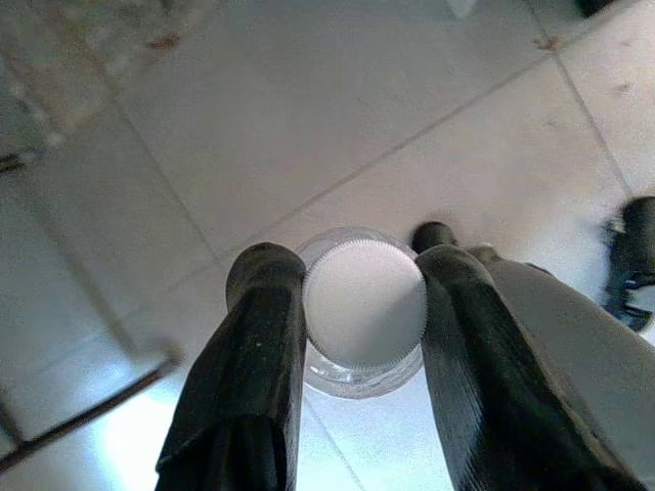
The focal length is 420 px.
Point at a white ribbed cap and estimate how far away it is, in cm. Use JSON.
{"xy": [364, 288], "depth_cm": 8.7}
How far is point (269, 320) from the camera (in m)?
0.07
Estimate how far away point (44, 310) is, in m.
0.83
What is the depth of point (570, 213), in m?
0.61
